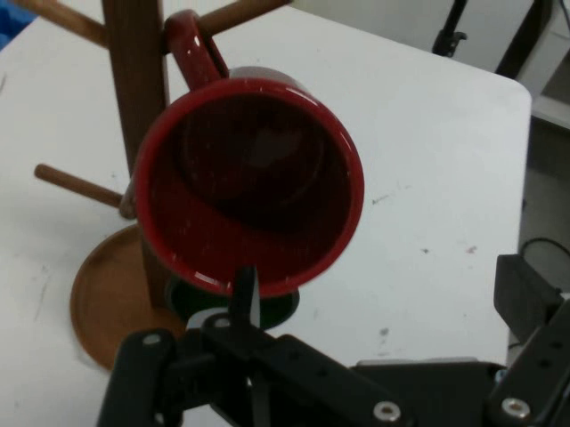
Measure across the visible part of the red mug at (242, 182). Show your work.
Actual size ~ 9.7 cm
Endpoints: (154, 122), (342, 250)
Apparent size = sqrt((342 - 154)**2 + (250 - 122)**2) = 227 px
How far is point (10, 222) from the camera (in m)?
0.477
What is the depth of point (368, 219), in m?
0.530
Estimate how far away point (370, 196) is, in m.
0.547
